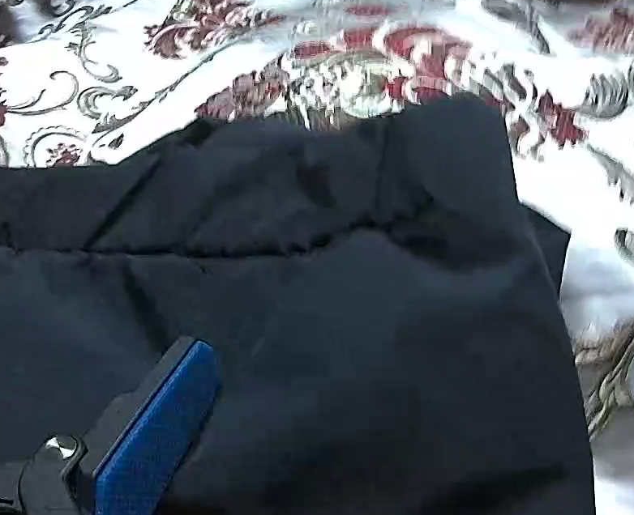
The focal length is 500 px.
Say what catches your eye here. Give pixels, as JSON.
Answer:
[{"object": "black garment", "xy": [300, 341]}]

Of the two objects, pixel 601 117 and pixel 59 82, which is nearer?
pixel 601 117

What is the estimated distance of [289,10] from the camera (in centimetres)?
41.0

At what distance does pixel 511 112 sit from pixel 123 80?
0.35 m

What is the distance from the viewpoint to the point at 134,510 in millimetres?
76

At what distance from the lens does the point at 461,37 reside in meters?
0.23

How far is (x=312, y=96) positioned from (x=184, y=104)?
8.5 centimetres

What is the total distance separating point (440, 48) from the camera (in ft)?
0.74

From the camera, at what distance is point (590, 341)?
0.14m

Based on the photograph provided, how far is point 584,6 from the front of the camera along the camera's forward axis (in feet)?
1.27

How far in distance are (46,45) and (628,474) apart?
528mm

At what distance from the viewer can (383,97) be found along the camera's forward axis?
0.680ft

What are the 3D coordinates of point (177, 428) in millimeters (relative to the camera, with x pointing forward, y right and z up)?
(97, -30, -35)

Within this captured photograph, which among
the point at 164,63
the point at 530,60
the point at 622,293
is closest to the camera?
the point at 622,293

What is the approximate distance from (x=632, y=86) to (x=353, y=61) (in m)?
0.16

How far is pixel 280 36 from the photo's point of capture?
0.29m

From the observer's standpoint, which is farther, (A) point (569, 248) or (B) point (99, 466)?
(A) point (569, 248)

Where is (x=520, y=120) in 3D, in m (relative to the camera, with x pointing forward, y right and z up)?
(0.190, 0.084, 0.057)
